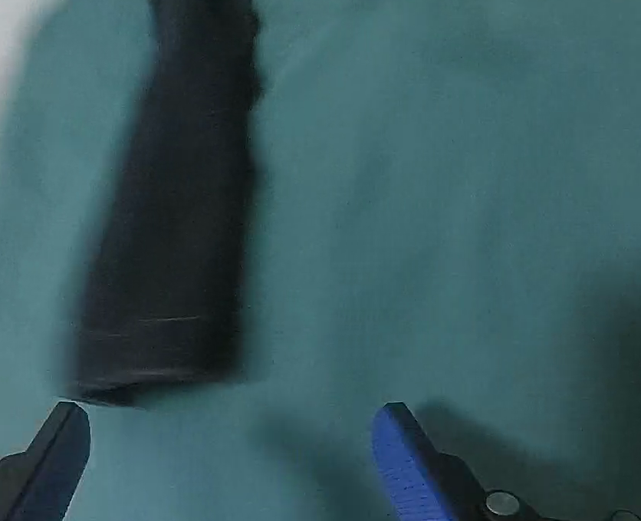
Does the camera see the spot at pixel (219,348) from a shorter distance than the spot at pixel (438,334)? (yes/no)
no
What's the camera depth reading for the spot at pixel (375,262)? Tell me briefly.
The depth is 16.3 centimetres.
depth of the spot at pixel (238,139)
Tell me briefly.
About 23.0 centimetres.
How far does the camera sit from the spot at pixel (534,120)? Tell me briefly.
Roughly 14.5 centimetres from the viewpoint.
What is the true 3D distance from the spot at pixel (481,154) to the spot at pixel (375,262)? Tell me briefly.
Somewhere around 5.3 centimetres.
